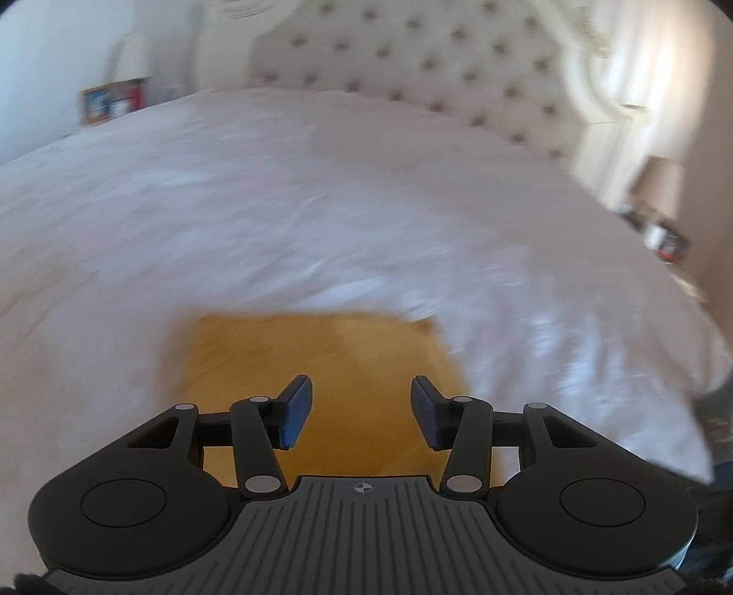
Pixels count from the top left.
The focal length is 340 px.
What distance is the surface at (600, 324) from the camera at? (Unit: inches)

16.3 inches

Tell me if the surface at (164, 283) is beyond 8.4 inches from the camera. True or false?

true

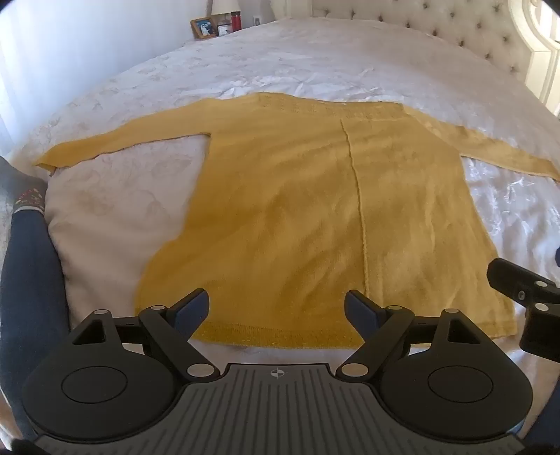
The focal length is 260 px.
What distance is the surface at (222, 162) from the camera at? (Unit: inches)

12.8 inches

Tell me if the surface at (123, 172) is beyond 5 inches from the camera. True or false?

true

